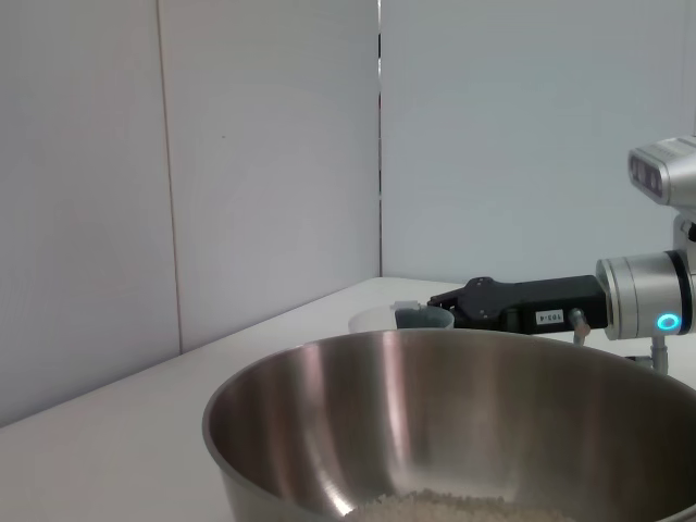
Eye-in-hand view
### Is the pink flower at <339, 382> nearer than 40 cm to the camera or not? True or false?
Not in the image.

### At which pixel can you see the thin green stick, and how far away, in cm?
Not in this picture.

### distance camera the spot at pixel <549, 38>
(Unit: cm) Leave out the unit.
79.4

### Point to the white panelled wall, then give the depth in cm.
<219, 163>, 66.5 cm

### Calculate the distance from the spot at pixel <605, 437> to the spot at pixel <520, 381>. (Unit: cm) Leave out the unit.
5.6

